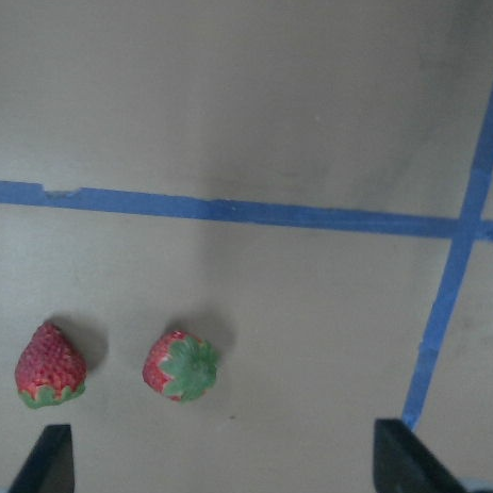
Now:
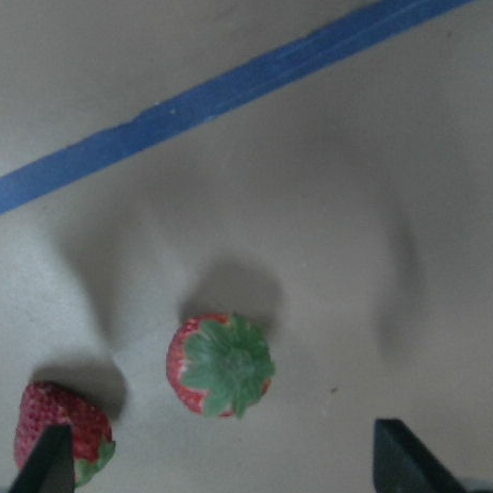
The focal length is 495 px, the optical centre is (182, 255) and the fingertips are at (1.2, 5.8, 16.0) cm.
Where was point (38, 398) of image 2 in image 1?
[53, 335]
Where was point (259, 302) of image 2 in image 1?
[219, 340]
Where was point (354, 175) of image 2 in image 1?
[311, 294]
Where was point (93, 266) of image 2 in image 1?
[134, 270]
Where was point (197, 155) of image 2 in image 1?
[233, 239]
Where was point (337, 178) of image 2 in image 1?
[301, 291]
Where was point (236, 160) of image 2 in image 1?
[252, 252]
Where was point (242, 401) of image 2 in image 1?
[189, 394]
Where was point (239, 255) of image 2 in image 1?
[222, 306]
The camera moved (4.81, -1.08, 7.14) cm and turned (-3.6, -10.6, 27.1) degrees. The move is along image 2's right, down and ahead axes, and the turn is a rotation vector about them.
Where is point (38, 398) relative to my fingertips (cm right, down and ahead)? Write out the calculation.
Match in image 1: (53, 335)
Lens distortion: small
Corrected for the turn = (53, 335) rotated by (3.6, 10.6, -27.1) degrees = (186, 330)
Parallax in x = 186 - 38 = 148 px
Pixels from centre = 186 - 182 = 4 px
Depth = (focal length * move right - pixels from centre * move ahead) / parallax = (495 * 4.81 - 4 * 7.14) / 148 = (2380.95 - 28.56) / 148 = 2352.39 / 148 = 15.9 cm
Right of the camera = (x - centre x) * depth / focal length = (38 - 182) * 15.9 / 495 = -4.6 cm
Down from the camera = (y - centre y) * depth / focal length = (398 - 255) * 15.9 / 495 = 4.6 cm
Offset = (right, down, depth) - fingertips = (-4.6, 4.6, 15.9) - (1.2, 5.8, 16.0) = (-5.8, -1.2, -0.1) cm
Is that point where the fingertips would close? no
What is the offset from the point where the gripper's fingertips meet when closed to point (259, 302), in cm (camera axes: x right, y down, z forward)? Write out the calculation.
Match in image 1: (219, 340)
Lens distortion: small
Corrected for the turn = (219, 340) rotated by (3.6, 10.6, -27.1) degrees = (338, 263)
Parallax in x = 338 - 259 = 79 px
Pixels from centre = 338 - 182 = 156 px
Depth = (focal length * move right - pixels from centre * move ahead) / parallax = (495 * 4.81 - 156 * 7.14) / 79 = (2380.95 - 1113.84) / 79 = 1267.11 / 79 = 16.0 cm
Right of the camera = (x - centre x) * depth / focal length = (259 - 182) * 16.0 / 495 = 2.5 cm
Down from the camera = (y - centre y) * depth / focal length = (302 - 255) * 16.0 / 495 = 1.5 cm
Offset = (right, down, depth) - fingertips = (2.5, 1.5, 16.0) - (1.2, 5.8, 16.0) = (1.3, -4.3, 0.0) cm
Is that point where the fingertips would close? no
